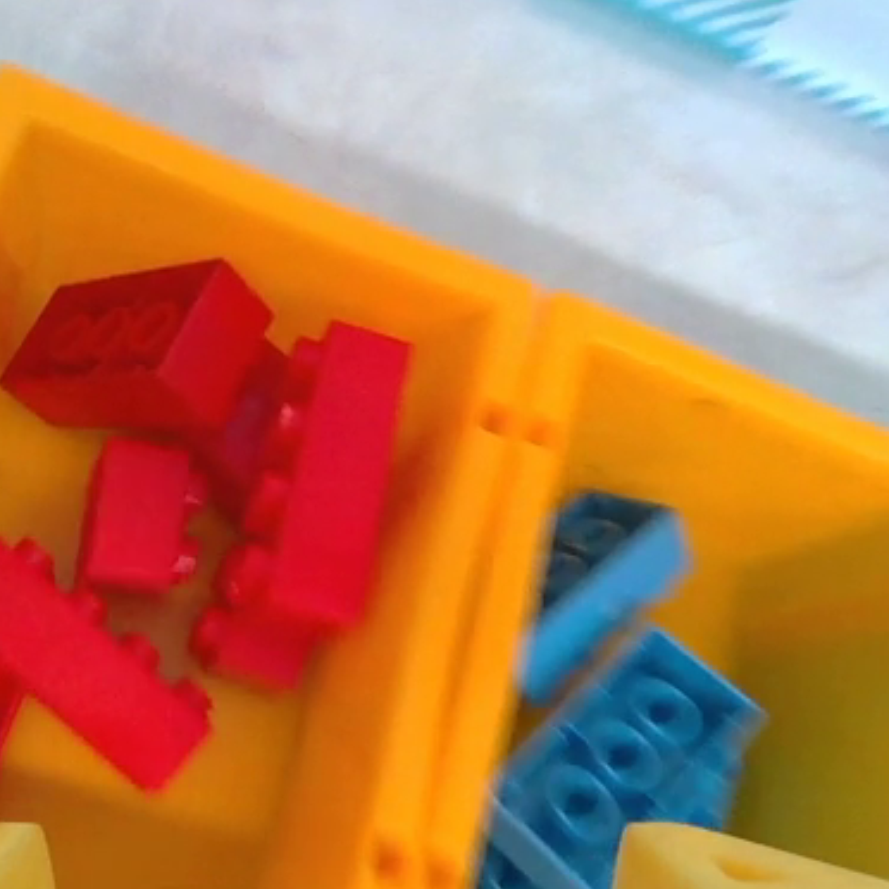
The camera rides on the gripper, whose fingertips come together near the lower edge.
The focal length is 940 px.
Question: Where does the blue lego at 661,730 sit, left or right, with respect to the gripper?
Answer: right

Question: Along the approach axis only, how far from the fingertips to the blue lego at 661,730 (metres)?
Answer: 0.106 metres

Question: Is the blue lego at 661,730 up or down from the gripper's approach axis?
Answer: down

